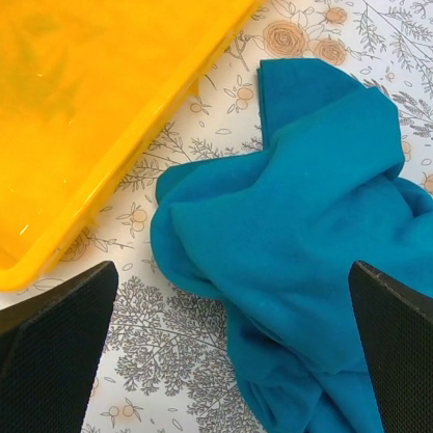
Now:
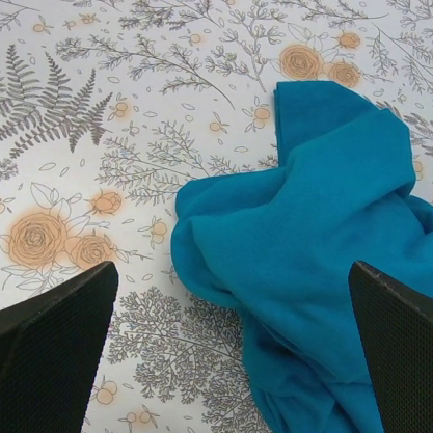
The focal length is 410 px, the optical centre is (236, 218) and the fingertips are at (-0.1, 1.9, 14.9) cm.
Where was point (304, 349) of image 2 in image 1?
[289, 340]
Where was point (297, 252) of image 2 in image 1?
[281, 239]
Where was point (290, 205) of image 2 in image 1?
[273, 189]
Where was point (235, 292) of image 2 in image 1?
[216, 282]
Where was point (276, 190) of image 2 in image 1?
[259, 174]
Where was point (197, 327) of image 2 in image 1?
[181, 317]
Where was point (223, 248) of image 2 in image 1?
[204, 236]
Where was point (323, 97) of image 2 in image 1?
[308, 75]
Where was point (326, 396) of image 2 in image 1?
[313, 385]
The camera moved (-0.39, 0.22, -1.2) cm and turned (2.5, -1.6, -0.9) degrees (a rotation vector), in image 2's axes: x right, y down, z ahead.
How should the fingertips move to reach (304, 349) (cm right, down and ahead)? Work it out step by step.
In image 1: (289, 340)
Lens distortion: small
Corrected for the turn = (289, 340) rotated by (-2.5, 1.6, 0.9) degrees = (299, 361)
Disparity in y = 361 − 349 = 12 px
Pixels from centre = 361 − 218 = 143 px
Depth = (focal length × move down − pixels from centre × move ahead) / disparity = (410 × 0.22 − 143 × (-1.2)) / 12 = (90.2 − (-171.6)) / 12 = 261.8 / 12 = 21.8 cm
Right of the camera = (x − centre x) × depth / focal length = (304 − 236) × 21.8 / 410 = 3.6 cm
Down from the camera = (y − centre y) × depth / focal length = (349 − 218) × 21.8 / 410 = 7.0 cm
From the fingertips = (right, down, depth) − fingertips = (3.6, 7.0, 21.8) − (-0.1, 1.9, 14.9) = (3.7, 5.1, 6.9) cm
Between the fingers? no
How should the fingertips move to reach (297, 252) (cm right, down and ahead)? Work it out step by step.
In image 1: (281, 239)
Lens distortion: small
Corrected for the turn = (281, 239) rotated by (-2.5, 1.6, 0.9) degrees = (292, 258)
Disparity in y = 258 − 252 = 6 px, too small to triangulate
Depth by eye ≈ 20.7 cm
Right of the camera = (x − centre x) × depth / focal length = (297 − 236) × 20.7 / 410 = 3.1 cm
Down from the camera = (y − centre y) × depth / focal length = (252 − 218) × 20.7 / 410 = 1.7 cm
From the fingertips = (right, down, depth) − fingertips = (3.1, 1.7, 20.7) − (-0.1, 1.9, 14.9) = (3.2, -0.2, 5.8) cm
Between the fingers? no
